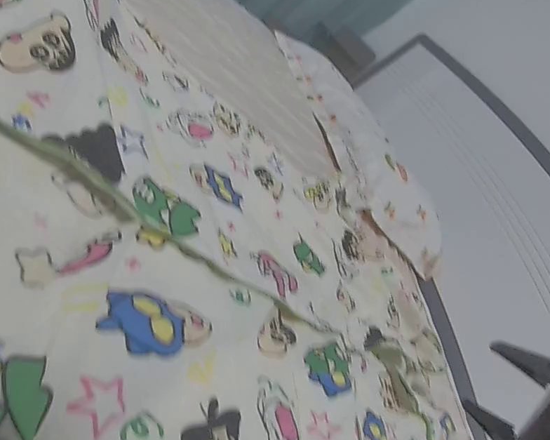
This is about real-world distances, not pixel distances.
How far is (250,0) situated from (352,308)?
59.79 inches

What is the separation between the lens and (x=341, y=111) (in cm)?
82.4

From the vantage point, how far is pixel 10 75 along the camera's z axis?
15.3 cm

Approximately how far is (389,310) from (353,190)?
275mm

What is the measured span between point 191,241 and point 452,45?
142.9cm

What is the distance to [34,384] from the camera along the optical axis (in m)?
0.095

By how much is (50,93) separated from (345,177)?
572mm

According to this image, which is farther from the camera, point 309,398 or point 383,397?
point 383,397

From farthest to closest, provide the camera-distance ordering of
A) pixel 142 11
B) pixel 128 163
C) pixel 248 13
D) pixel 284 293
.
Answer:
pixel 248 13
pixel 142 11
pixel 284 293
pixel 128 163

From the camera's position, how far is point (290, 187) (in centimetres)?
40.8

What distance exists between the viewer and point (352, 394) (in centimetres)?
26.5

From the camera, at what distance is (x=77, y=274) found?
137mm

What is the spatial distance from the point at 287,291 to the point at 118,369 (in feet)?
0.521

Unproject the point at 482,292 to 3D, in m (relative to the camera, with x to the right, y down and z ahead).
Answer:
(0.495, 0.155, 0.817)

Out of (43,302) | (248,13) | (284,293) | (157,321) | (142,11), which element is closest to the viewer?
(43,302)

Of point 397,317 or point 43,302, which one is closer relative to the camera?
point 43,302

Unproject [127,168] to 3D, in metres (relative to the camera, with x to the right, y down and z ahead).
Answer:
(-0.083, -0.031, 0.198)

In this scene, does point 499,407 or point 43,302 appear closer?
point 43,302

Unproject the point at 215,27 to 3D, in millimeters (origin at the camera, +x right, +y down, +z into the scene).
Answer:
(-96, -364, 646)

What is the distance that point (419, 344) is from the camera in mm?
476

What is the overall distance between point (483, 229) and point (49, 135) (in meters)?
0.967

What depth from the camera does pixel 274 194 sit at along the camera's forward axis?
0.365 m

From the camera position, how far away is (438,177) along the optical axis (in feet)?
3.385
